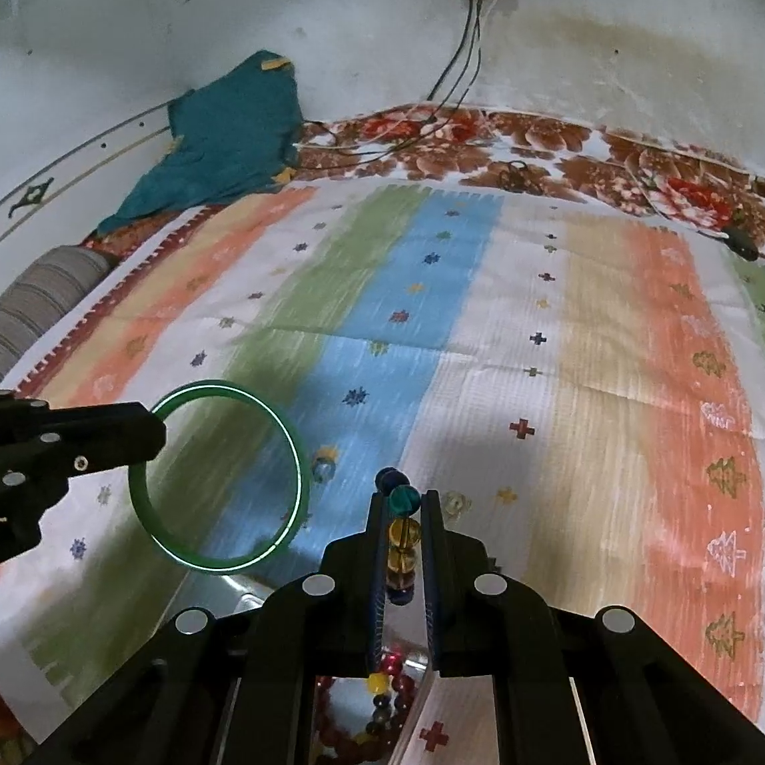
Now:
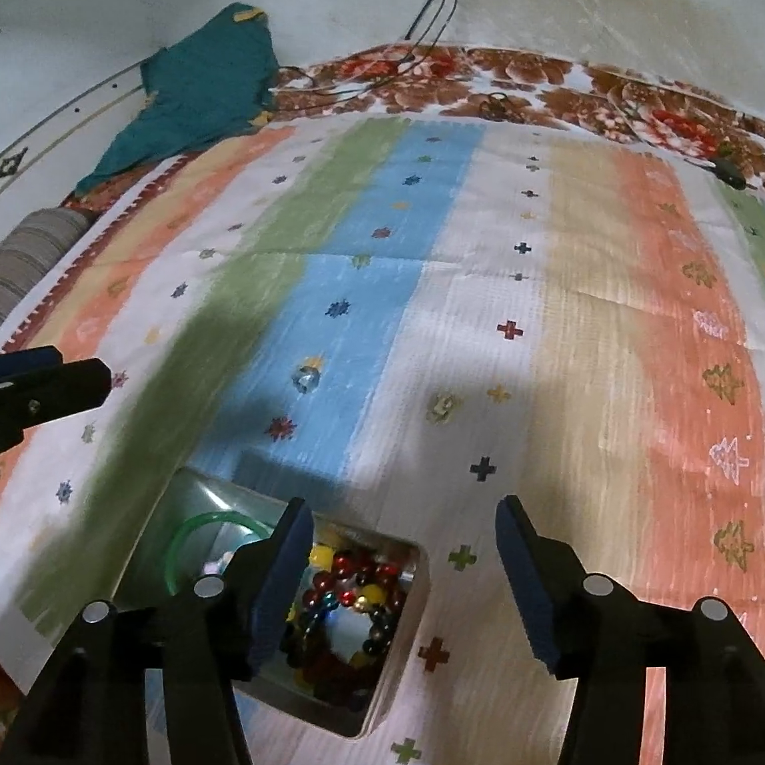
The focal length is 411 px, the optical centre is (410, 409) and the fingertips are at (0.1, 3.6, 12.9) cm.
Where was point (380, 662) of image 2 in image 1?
[383, 742]
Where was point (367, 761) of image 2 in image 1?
out of view
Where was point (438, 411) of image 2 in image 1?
[448, 512]
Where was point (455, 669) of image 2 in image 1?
[452, 752]
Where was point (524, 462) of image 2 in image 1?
[527, 565]
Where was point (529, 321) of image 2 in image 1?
[540, 420]
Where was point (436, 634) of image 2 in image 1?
[437, 720]
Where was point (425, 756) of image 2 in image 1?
out of view
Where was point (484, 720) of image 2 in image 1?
out of view
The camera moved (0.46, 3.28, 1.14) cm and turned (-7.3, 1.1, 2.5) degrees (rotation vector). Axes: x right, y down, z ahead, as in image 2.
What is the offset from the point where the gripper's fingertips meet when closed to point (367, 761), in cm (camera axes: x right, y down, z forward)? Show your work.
Match in image 1: out of view, so can't triangulate
Depth ≈ 15.4 cm
Right of the camera ≈ -2.2 cm
Down from the camera ≈ 18.3 cm
From the fingertips = (right, down, depth) - fingertips = (-2.2, 18.3, 15.4) - (0.1, 3.6, 12.9) = (-2.3, 14.7, 2.5) cm
Would the fingertips close on that exact spot? no
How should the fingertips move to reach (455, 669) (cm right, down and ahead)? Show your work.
Match in image 1: (452, 752)
Lens distortion: too large to triangulate
Depth ≈ 18.4 cm
Right of the camera ≈ 2.4 cm
Down from the camera ≈ 13.7 cm
From the fingertips = (right, down, depth) - fingertips = (2.4, 13.7, 18.4) - (0.1, 3.6, 12.9) = (2.3, 10.1, 5.5) cm
Would the fingertips close on that exact spot? no
